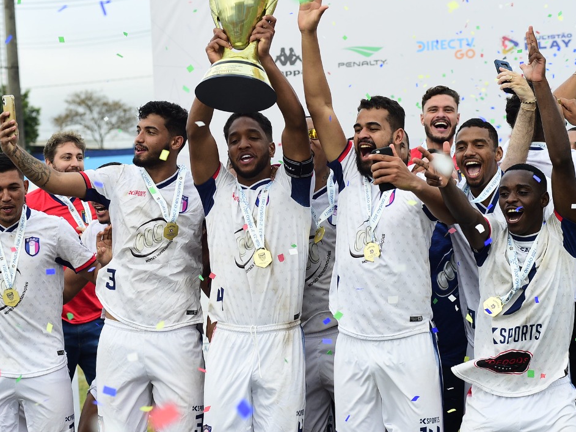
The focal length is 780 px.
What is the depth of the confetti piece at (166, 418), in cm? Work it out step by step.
Opposite edges: (149, 422), (178, 408)
True size ≈ 18.7 cm
Apparent size = √((178 − 149)² + (422 − 408)²) = 32 px
Distance from the camera = focal length × true size ÷ apparent size = 780 × 18.7 ÷ 32 = 455.8 cm
